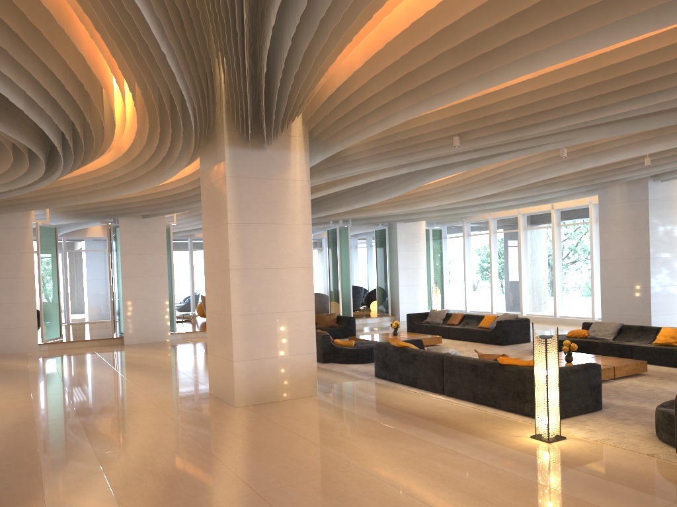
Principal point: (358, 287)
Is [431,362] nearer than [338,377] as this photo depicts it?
Yes

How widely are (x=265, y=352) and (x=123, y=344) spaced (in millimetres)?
9688

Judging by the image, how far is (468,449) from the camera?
5.73m

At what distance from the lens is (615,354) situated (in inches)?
421

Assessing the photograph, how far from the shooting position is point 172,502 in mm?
4638

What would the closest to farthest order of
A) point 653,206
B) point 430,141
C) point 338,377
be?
point 430,141 → point 338,377 → point 653,206

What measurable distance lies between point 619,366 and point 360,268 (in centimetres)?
1999

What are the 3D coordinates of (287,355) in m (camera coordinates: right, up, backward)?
(-1.01, -0.97, -8.33)

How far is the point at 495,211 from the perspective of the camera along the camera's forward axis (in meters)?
18.0

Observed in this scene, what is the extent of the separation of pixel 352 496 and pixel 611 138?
293 inches

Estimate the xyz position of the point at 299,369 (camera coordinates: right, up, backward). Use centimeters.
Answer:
(-86, -118, -841)

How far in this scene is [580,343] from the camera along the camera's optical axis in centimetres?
1131

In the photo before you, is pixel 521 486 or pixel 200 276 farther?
pixel 200 276

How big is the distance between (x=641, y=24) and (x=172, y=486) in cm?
528

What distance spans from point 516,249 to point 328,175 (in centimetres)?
1063

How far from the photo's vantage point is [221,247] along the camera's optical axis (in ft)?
26.7

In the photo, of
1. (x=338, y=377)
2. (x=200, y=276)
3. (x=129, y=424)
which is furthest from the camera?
(x=200, y=276)

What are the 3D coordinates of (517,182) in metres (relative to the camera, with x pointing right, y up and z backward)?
(3.40, 2.25, -12.59)

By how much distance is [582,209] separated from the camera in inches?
675

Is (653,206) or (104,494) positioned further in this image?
(653,206)

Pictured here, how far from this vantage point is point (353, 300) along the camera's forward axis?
2376cm

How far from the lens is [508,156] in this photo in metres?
9.39

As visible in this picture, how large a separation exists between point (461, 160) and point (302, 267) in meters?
3.13
